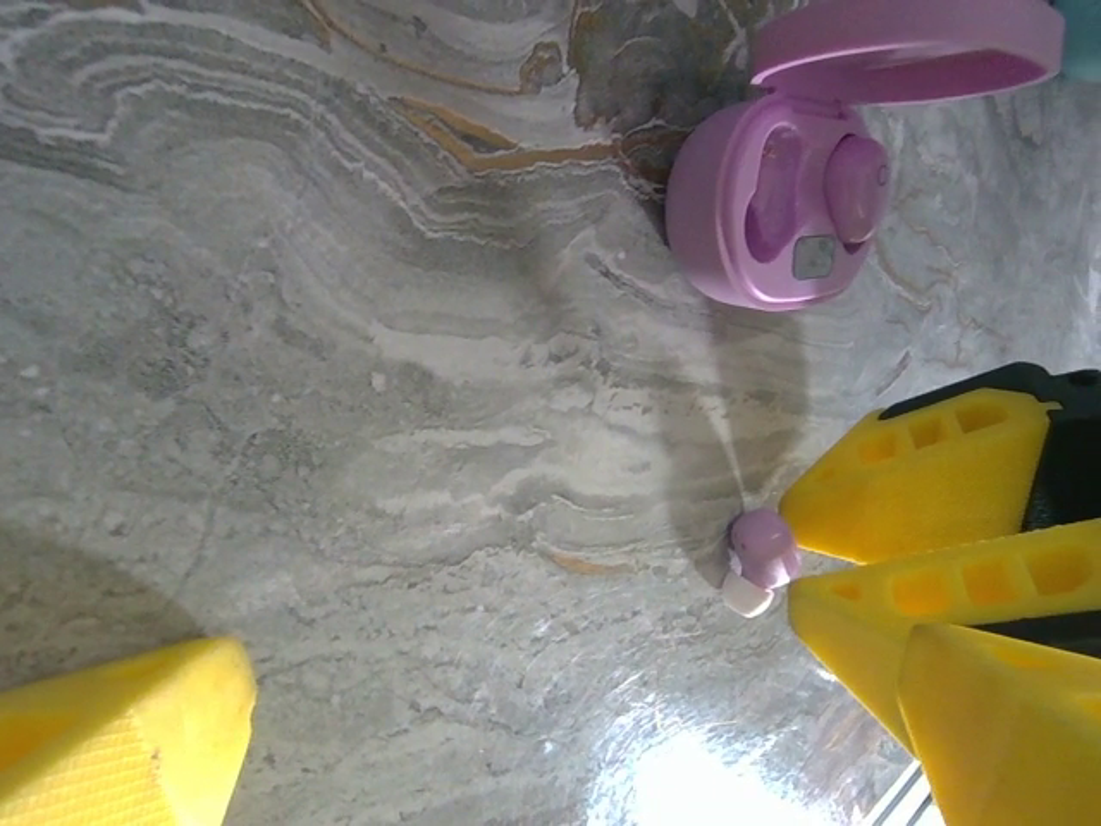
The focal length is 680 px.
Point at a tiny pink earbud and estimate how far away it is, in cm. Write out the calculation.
Pixel: (857, 172)
Edge pixels: (856, 136), (856, 243)
Apparent size = 243 - 136 = 107 px
Physical size ~ 2.1 cm
Depth = focal length * physical size / apparent size = 680 * 2.1 / 107 = 13.3 cm
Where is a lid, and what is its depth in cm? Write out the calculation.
Pixel: (835, 50)
Edge pixels: (756, 51), (1060, 51)
Apparent size = 1060 - 756 = 304 px
Physical size ~ 4.7 cm
Depth = focal length * physical size / apparent size = 680 * 4.7 / 304 = 10.5 cm
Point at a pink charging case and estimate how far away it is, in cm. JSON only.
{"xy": [778, 181], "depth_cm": 12.6}
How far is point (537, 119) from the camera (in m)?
0.109
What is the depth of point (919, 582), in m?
0.134
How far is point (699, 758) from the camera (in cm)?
18.3
